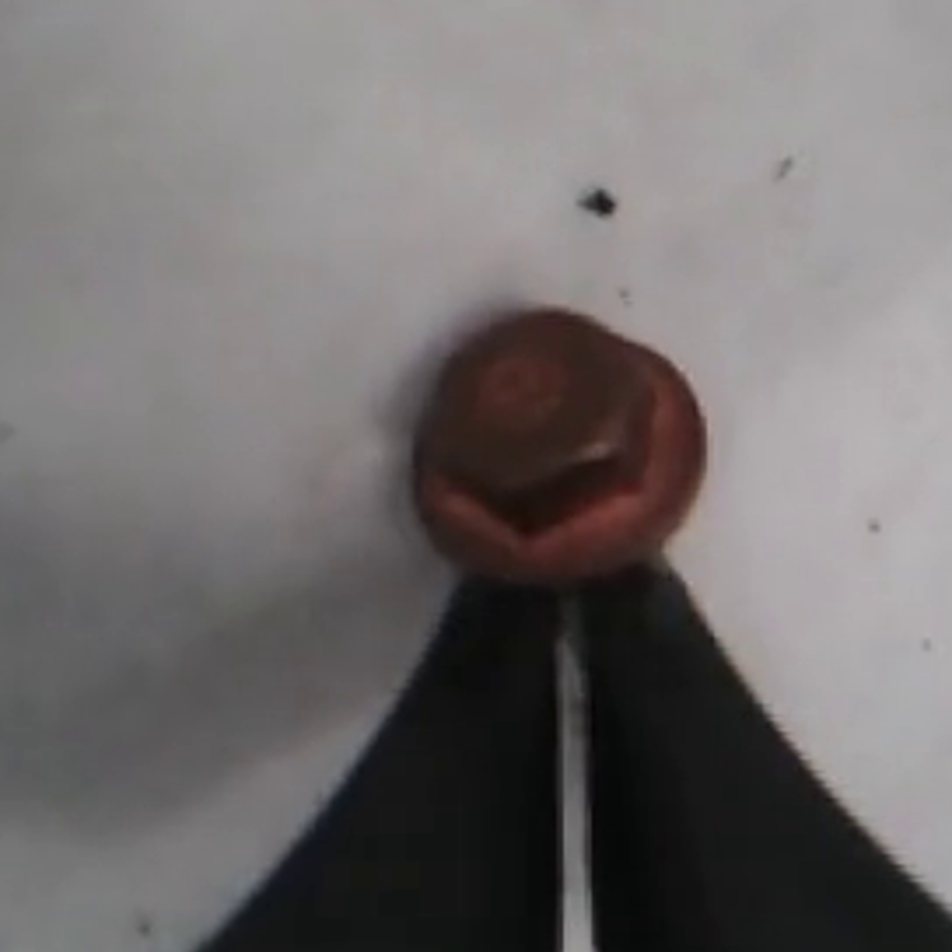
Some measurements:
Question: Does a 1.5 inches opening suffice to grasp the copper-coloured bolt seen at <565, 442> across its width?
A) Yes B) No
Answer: A)

